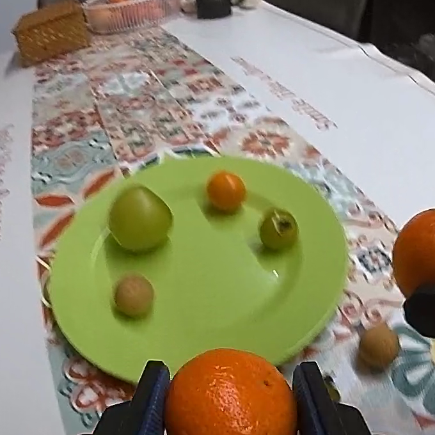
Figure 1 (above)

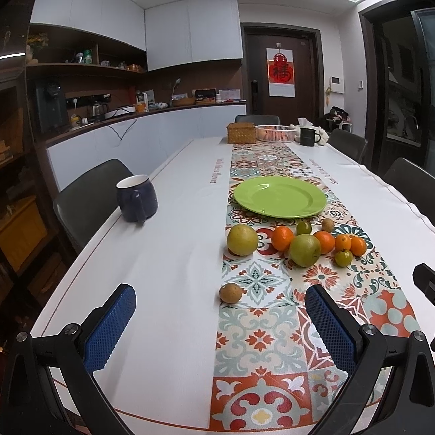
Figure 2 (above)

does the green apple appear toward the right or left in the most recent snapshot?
Right
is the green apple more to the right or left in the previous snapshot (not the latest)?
Left
